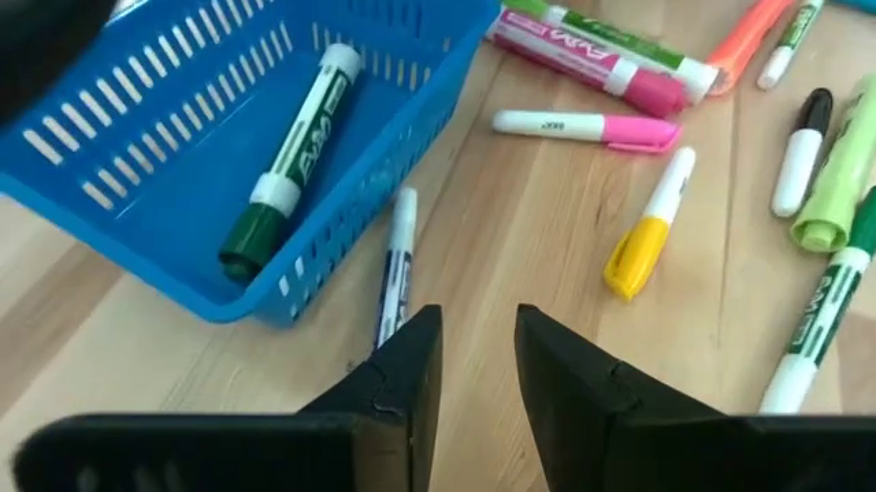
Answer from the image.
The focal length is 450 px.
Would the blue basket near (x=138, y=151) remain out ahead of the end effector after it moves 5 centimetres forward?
yes

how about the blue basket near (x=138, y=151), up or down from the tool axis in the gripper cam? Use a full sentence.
For the jaws to point directly at the blue basket near (x=138, y=151), the camera frame direction is up.

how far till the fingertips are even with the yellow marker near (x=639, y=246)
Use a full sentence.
The approach-axis offset between the TCP and the yellow marker near (x=639, y=246) is 6.7 centimetres.

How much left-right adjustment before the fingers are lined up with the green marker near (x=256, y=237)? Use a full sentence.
Laterally, the green marker near (x=256, y=237) lies away from the gripper tips by 7.6 centimetres left.

